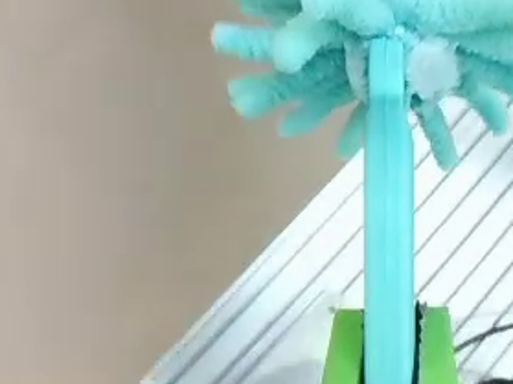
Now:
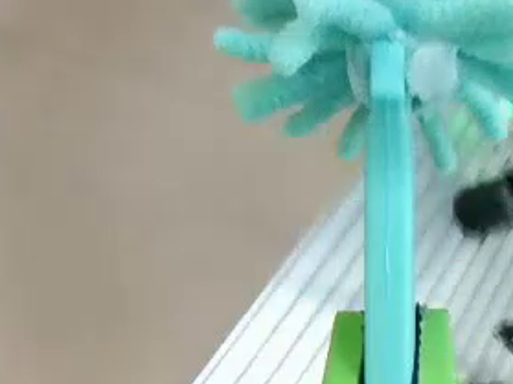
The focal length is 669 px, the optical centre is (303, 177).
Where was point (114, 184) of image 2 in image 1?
out of view
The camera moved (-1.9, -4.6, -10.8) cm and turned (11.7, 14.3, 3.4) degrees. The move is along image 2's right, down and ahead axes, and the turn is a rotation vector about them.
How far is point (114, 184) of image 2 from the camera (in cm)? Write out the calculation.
In image 1: out of view, so can't triangulate
Depth ≈ 56.5 cm
